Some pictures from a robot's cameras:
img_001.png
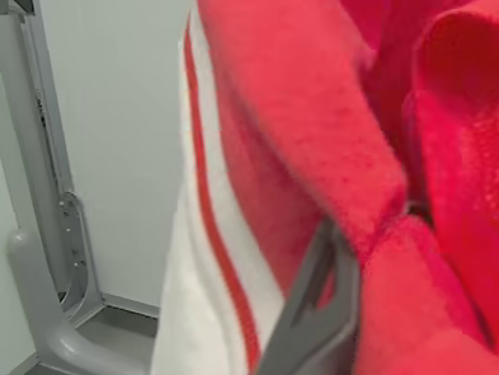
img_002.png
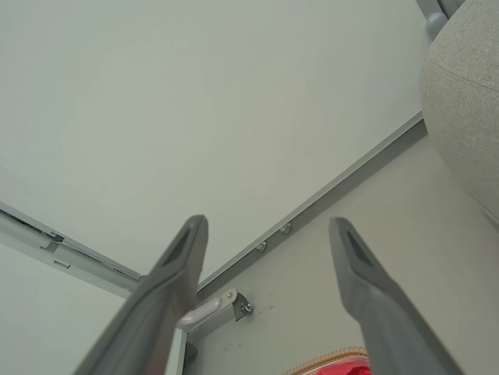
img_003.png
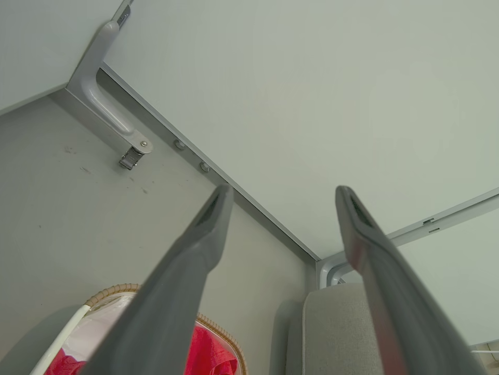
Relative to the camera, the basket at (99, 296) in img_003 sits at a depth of 34.1 centimeters.
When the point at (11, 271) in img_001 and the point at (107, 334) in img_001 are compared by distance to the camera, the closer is the point at (11, 271) in img_001.
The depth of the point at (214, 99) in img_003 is 63.1 centimeters.
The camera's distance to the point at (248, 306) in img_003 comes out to 70.2 centimeters.
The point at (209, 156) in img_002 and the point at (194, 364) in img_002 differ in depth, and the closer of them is the point at (209, 156) in img_002.
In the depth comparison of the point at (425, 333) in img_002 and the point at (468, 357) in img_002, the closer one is the point at (425, 333) in img_002.
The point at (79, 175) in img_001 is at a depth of 85.2 centimeters.
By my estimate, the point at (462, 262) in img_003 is 83.1 centimeters from the camera.
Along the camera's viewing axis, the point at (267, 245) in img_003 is 89.0 centimeters out.
